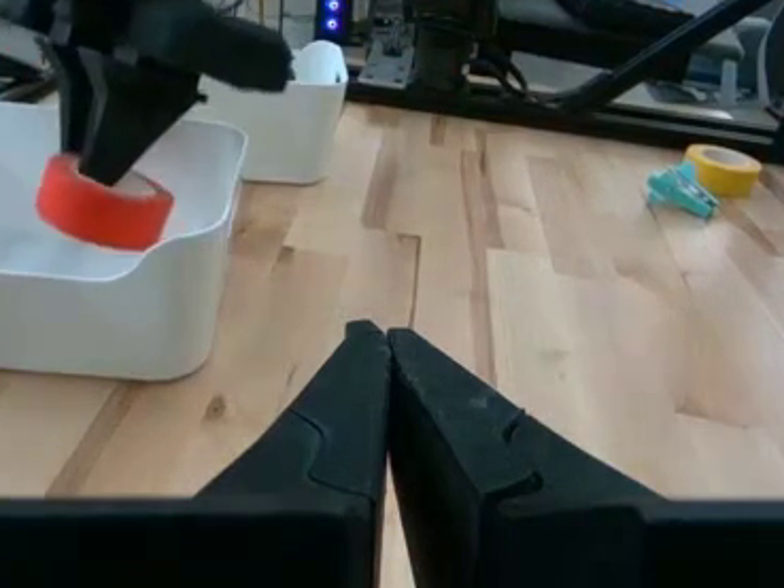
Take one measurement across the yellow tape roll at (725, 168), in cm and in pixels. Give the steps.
True size: about 6.0 cm
Edges: (687, 153), (754, 186)
Size in pixels = sqrt((754 - 687)^2 + (186 - 153)^2) = 75 px
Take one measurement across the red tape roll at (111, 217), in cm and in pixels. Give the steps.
True size: about 5.5 cm
Edges: (41, 187), (164, 223)
Size in pixels = sqrt((164 - 41)^2 + (223 - 187)^2) = 128 px
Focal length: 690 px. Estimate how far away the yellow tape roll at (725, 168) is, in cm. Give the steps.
Depth = focal length * true size / size in pixels = 690 * 6.0 / 75 = 55.2 cm
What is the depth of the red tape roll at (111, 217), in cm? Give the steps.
Depth = focal length * true size / size in pixels = 690 * 5.5 / 128 = 29.6 cm
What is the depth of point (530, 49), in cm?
91.7
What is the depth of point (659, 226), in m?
0.518
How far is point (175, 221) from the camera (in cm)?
37.6
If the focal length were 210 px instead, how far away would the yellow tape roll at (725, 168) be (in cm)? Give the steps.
Depth = focal length * true size / size in pixels = 210 * 6.0 / 75 = 16.8 cm
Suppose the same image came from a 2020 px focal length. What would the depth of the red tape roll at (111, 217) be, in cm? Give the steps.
Depth = focal length * true size / size in pixels = 2020 * 5.5 / 128 = 86.8 cm
